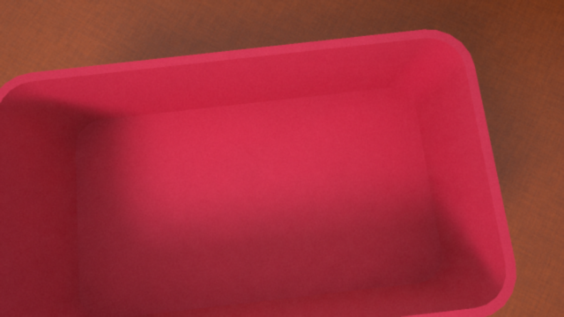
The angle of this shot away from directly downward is 10 degrees.
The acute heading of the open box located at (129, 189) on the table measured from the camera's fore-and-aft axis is 87 degrees.
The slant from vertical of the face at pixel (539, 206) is 90 degrees.
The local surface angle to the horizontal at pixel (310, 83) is 90 degrees.
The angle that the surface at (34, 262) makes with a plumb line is 0 degrees.
